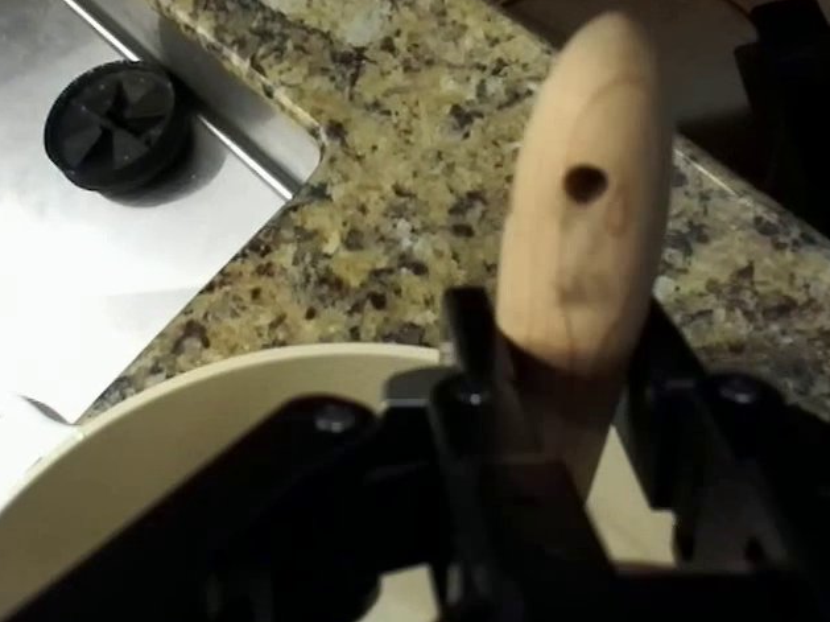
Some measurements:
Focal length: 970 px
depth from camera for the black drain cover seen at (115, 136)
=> Somewhere near 558mm.
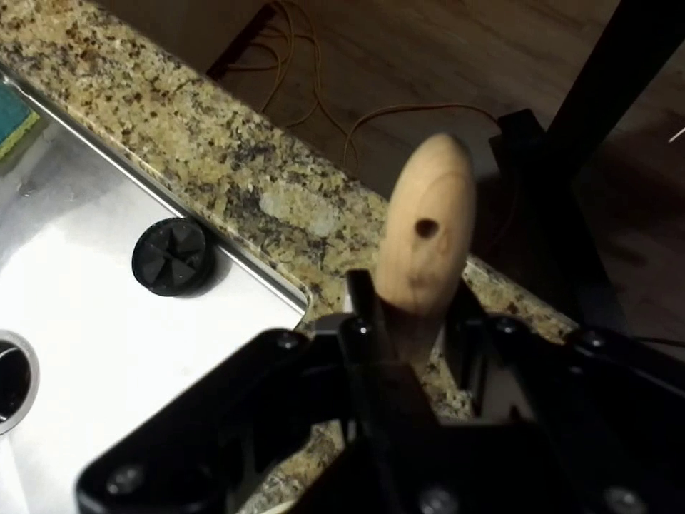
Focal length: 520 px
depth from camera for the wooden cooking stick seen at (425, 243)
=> Somewhere near 136mm.
